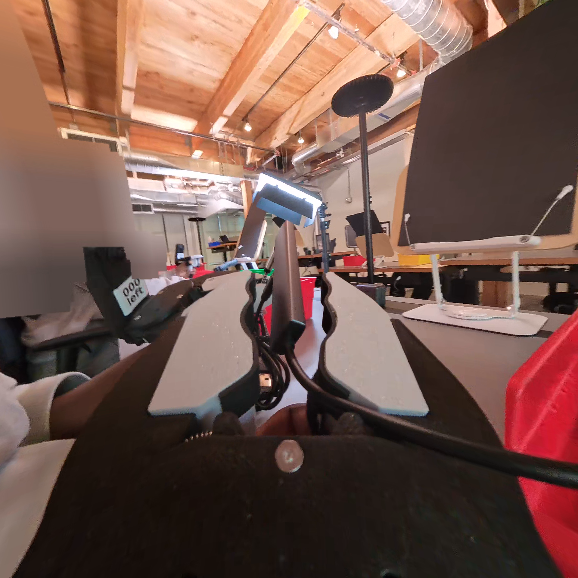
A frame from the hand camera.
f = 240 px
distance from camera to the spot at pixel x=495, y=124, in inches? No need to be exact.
19 in.

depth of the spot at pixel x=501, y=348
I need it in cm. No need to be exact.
37 cm.

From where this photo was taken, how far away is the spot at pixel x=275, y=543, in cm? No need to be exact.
4 cm.

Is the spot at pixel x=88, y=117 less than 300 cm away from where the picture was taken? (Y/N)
N.

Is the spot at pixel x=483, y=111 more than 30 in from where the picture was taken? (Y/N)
N.

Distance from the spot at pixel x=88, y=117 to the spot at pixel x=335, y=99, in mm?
4548 mm.

